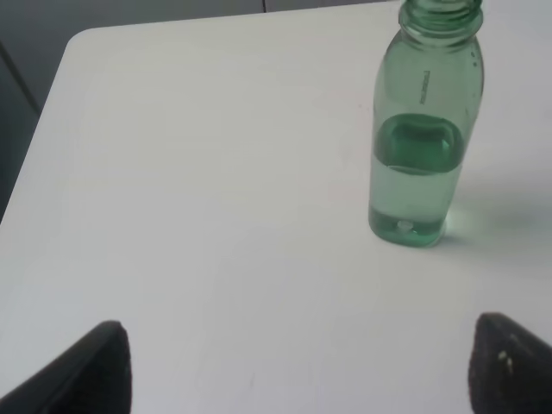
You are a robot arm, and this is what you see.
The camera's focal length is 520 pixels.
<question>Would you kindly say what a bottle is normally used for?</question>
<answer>A bottle is normally used for holding and pouring liquids.</answer>
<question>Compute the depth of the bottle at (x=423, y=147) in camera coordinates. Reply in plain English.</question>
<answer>About 346 millimetres.</answer>
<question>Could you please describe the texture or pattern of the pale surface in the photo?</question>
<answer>Plain and smooth</answer>
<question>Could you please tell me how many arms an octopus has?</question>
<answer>An octopus has eight arms.</answer>
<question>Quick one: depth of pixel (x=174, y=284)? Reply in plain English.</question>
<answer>Estimated at 434 millimetres.</answer>
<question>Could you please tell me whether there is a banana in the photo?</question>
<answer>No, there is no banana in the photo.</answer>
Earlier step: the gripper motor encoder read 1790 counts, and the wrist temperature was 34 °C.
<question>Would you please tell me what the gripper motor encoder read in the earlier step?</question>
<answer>1790 counts</answer>
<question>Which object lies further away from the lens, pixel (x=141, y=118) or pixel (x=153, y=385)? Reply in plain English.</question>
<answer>Pixel (x=141, y=118) is more distant.</answer>
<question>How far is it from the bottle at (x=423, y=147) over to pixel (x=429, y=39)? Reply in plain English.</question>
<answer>approx 73 millimetres</answer>
